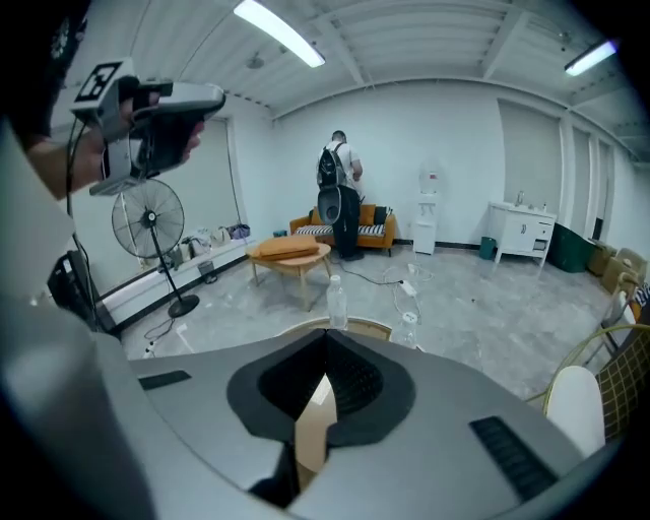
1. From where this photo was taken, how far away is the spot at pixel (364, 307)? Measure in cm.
That's 129.3 centimetres.
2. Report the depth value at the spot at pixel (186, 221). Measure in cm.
Estimated at 184.1 centimetres.
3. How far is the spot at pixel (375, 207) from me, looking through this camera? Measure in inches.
Close to 96.8 inches.
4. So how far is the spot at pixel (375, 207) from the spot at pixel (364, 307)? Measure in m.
It comes to 1.779 metres.
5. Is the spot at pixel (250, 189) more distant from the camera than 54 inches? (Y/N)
Y
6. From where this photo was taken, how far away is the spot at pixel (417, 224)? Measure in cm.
Somewhere near 202.6 centimetres.
